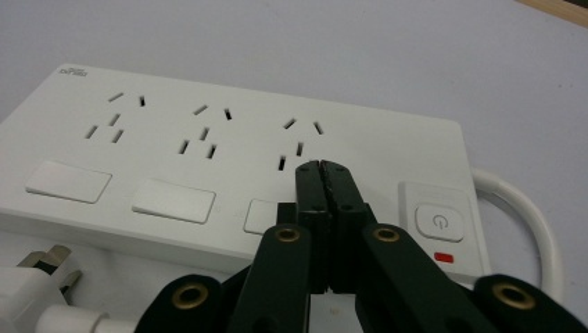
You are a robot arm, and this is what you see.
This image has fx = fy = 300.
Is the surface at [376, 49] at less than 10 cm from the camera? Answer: no
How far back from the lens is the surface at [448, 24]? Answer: 24.6 cm
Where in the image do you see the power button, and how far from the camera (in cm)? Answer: [437, 222], 11.4 cm
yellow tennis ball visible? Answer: no
